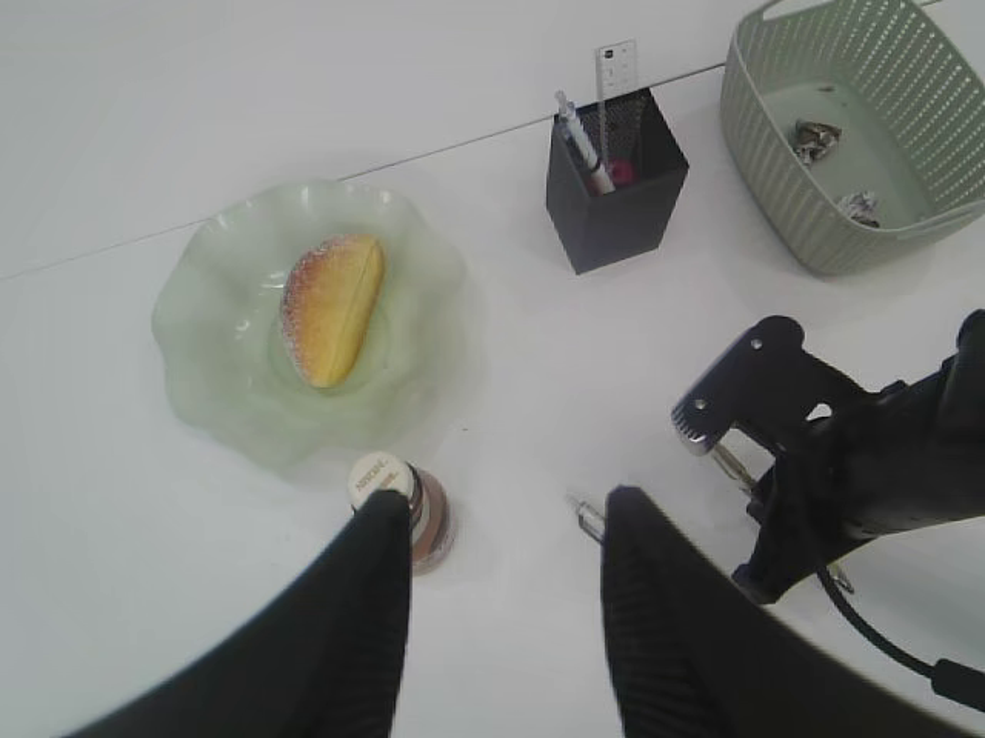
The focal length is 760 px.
(1) For my lab report, what is the width of the plate (cm)? Format: JSON
Solution: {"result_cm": 20.7}
(2) How broad is the bread (cm)? Format: JSON
Solution: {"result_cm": 6.0}
(3) Depth-wise, which is further back, the bread or the grey-green basket? Format: JSON
Solution: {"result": "grey-green basket"}
(4) How long does the bread measure from end to end (cm)? Format: JSON
Solution: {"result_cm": 10.7}
(5) How much distance lies between the plate at 234,383 and the pen holder at 604,229, point to point (cm)? Format: JSON
Solution: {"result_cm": 28.6}
